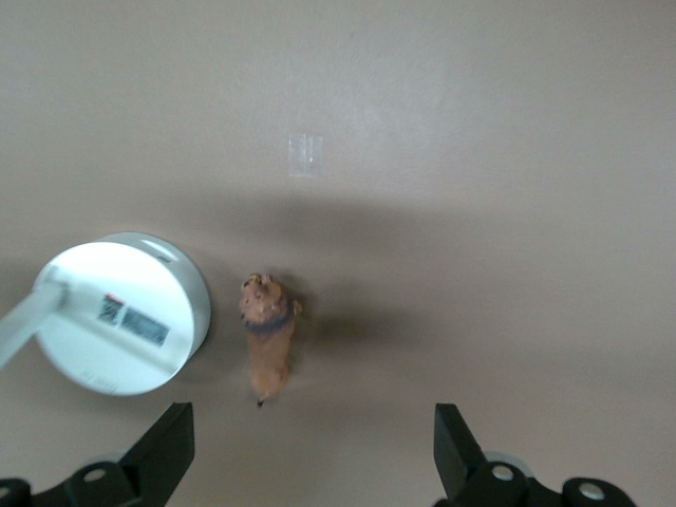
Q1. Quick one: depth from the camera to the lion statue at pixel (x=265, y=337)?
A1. 25.9 cm

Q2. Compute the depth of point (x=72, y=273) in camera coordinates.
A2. 28.4 cm

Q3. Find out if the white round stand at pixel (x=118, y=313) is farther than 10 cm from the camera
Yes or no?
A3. yes

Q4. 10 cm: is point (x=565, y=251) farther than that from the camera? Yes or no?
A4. yes

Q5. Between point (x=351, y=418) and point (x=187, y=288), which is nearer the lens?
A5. point (x=187, y=288)

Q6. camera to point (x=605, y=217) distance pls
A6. 30.1 cm

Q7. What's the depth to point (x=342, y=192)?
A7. 30.2 cm

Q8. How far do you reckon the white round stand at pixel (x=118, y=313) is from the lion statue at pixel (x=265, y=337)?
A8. 12.4 cm

